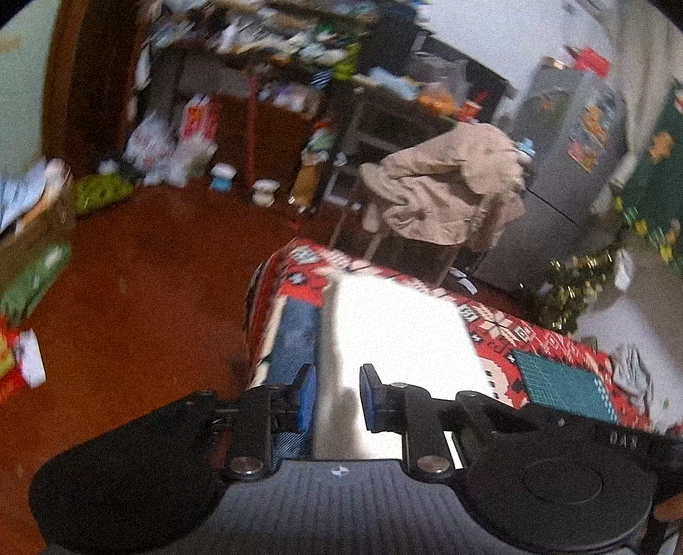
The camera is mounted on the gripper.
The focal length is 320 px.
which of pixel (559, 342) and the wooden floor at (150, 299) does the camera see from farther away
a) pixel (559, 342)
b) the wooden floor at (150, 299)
b
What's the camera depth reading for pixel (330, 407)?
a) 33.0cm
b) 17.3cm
b
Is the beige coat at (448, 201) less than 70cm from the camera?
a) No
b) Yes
a
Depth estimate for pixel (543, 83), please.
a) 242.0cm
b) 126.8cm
b
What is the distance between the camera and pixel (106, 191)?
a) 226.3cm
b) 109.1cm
b
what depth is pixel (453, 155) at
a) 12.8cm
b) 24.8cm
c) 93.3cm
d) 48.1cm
c
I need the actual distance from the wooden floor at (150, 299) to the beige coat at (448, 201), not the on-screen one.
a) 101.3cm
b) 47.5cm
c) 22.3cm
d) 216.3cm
a
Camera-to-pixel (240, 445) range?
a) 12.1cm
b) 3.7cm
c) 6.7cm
c
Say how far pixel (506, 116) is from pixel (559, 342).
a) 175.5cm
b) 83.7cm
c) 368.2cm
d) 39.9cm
a
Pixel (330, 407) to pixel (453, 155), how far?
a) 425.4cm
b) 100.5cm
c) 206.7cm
b
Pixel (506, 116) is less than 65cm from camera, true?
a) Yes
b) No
b
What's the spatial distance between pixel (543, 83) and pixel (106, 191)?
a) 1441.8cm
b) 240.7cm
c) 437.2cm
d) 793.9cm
b
